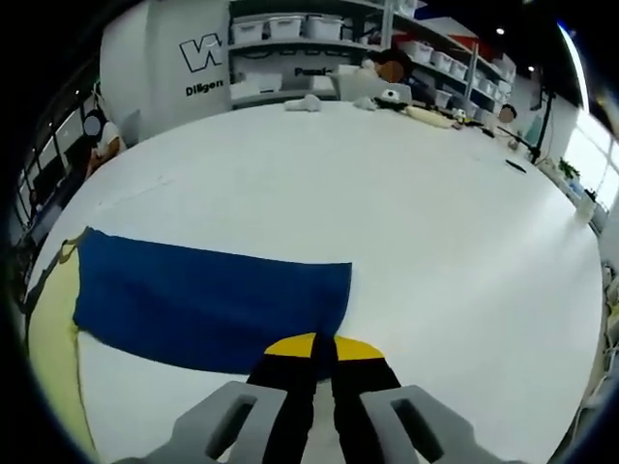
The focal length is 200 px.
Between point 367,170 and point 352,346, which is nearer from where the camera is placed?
point 352,346

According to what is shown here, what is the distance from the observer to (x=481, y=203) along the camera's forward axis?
23.8 cm

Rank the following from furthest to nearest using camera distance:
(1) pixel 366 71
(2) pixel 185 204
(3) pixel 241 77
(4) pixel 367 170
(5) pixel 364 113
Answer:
(3) pixel 241 77, (1) pixel 366 71, (5) pixel 364 113, (4) pixel 367 170, (2) pixel 185 204

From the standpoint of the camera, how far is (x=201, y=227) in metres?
0.188

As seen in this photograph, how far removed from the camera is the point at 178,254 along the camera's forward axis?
0.153m

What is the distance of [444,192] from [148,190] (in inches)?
18.62

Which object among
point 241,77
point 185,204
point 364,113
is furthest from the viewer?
point 241,77

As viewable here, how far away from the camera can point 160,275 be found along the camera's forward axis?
13.7 centimetres

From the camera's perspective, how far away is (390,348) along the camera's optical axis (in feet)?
0.376

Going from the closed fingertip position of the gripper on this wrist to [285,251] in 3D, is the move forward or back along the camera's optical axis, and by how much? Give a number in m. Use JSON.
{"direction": "forward", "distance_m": 0.041}

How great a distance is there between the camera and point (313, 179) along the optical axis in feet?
0.819

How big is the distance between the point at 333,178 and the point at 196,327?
0.732 ft

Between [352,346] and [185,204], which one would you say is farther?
[185,204]

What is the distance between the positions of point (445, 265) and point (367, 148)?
0.259 metres

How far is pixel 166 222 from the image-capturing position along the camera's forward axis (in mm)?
194

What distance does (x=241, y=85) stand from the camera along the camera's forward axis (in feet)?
4.290

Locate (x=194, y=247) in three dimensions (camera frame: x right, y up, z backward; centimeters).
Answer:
(-12.1, -0.6, -16.9)

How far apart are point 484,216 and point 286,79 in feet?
8.221

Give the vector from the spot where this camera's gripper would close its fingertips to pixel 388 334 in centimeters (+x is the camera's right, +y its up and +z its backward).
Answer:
(3.4, -0.7, 0.6)

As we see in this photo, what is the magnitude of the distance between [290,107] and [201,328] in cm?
68.2

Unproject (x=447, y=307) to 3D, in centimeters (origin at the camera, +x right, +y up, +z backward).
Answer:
(9.9, -5.2, -13.2)

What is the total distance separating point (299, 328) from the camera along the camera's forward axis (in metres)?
0.122

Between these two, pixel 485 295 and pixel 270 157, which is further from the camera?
pixel 270 157

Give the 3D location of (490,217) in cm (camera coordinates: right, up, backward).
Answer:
(24.4, 3.5, -21.7)

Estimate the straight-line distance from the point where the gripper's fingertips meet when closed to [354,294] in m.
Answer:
0.026

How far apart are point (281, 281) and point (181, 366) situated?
0.102m

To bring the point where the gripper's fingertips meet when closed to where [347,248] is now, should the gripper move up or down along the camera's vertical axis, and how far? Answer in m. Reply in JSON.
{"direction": "up", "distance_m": 0.049}
